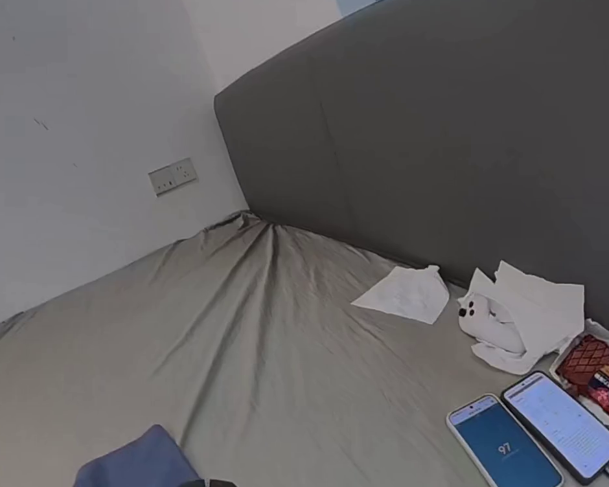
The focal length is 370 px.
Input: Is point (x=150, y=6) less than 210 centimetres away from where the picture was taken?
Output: Yes.
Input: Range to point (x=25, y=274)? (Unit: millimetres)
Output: 1119 millimetres.
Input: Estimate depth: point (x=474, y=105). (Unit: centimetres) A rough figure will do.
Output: 47 centimetres.
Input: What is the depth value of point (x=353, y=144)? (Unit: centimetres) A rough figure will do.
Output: 74 centimetres.
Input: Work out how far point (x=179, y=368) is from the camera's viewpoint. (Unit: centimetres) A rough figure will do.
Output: 59 centimetres.
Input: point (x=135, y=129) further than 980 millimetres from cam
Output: Yes.
